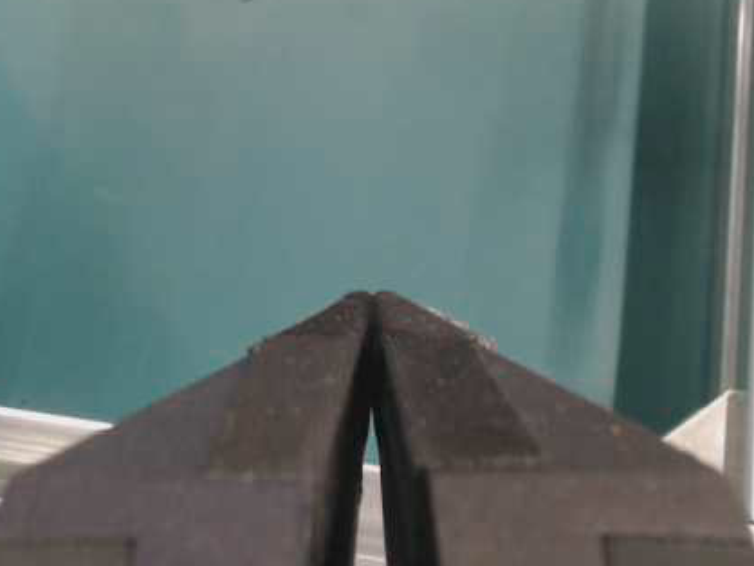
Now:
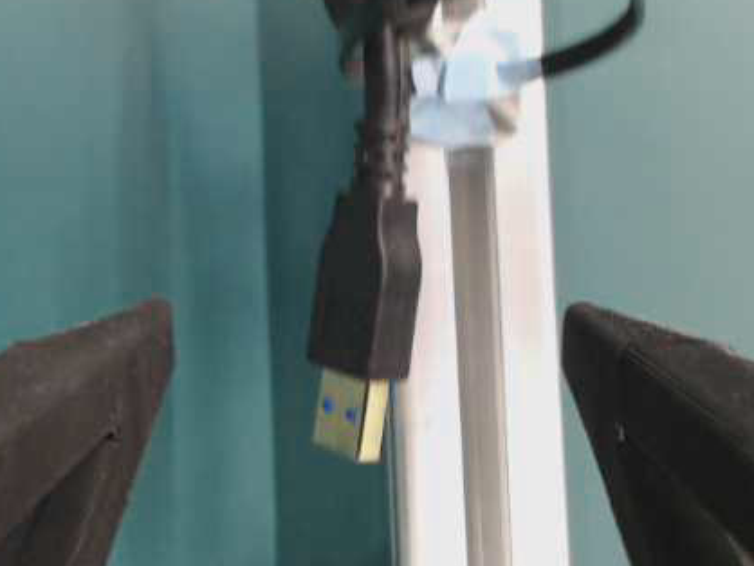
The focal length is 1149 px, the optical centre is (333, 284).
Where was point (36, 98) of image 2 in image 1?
[478, 19]
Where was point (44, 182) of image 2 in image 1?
[475, 77]
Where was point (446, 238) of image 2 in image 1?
out of view
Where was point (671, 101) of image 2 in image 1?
out of view
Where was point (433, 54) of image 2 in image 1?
out of view
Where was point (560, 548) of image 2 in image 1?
out of view
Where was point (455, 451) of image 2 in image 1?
out of view
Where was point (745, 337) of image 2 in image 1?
out of view
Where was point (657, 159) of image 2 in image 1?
out of view
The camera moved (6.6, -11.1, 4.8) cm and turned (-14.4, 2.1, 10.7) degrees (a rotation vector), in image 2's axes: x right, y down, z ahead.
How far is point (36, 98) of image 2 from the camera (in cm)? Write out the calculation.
Match in image 1: (478, 19)
Lens distortion: small
With the camera's turn undone = (478, 19) rotated by (14.4, -2.1, -10.7) degrees = (362, -330)
Disparity in y = -330 − 98 = -428 px
Pixels from centre = -330 − 284 = -614 px
Depth = (focal length × move down − pixels from centre × move ahead) / disparity = (1149 × (-11.1) − (-614) × 4.8) / (-428) = (-12753.9 − (-2947.2)) / (-428) = -9806.7 / (-428) = 22.9 cm
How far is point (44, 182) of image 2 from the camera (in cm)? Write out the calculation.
Match in image 1: (475, 77)
Lens distortion: small
With the camera's turn undone = (475, 77) rotated by (14.4, -2.1, -10.7) degrees = (370, -261)
Disparity in y = -261 − 182 = -443 px
Pixels from centre = -261 − 284 = -545 px
Depth = (focal length × move down − pixels from centre × move ahead) / disparity = (1149 × (-11.1) − (-545) × 4.8) / (-443) = (-12753.9 − (-2616)) / (-443) = -10137.9 / (-443) = 22.9 cm
